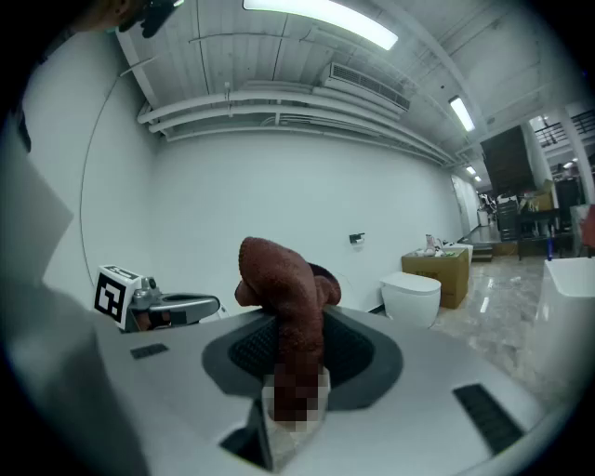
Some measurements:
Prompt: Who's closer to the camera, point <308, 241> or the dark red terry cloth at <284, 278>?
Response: dark red terry cloth at <284, 278>

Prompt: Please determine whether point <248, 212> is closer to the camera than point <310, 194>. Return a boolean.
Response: True

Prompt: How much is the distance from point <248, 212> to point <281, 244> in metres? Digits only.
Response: 0.45

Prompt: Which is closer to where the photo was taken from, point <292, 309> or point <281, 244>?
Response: point <292, 309>

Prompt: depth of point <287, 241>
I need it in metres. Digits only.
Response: 1.41

